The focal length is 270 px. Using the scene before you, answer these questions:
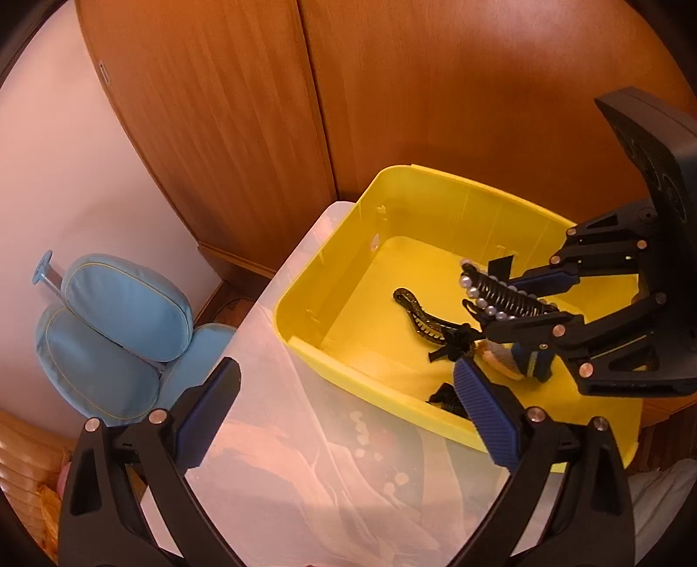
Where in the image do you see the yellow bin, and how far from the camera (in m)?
(436, 201), 0.292 m

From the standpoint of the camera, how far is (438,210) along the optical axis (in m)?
0.30

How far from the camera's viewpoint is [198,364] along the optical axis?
2.098 feet

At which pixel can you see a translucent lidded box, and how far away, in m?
(331, 462), 0.231 m

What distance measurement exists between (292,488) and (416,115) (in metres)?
0.46

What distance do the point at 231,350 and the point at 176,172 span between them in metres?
0.62

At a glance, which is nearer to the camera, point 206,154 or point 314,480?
point 314,480

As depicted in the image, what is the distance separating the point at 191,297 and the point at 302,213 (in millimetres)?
848

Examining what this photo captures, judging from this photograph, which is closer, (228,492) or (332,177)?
(228,492)

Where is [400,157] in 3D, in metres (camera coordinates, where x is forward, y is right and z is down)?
(0.353, 0.081, -0.188)

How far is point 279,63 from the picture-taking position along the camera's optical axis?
259 millimetres

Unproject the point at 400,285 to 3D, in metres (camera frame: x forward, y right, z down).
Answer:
(0.330, 0.069, -0.001)

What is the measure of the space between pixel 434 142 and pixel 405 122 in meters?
0.05

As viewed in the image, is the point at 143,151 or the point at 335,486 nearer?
the point at 335,486

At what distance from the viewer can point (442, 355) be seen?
262 mm

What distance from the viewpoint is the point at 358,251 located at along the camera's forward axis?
30.0 cm

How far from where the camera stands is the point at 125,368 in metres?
0.48

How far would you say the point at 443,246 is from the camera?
0.35 metres

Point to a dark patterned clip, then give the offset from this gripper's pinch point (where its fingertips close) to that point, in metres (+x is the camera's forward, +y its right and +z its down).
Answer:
(418, 314), offset (0.147, 0.078, -0.004)

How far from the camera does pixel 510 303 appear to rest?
0.14m
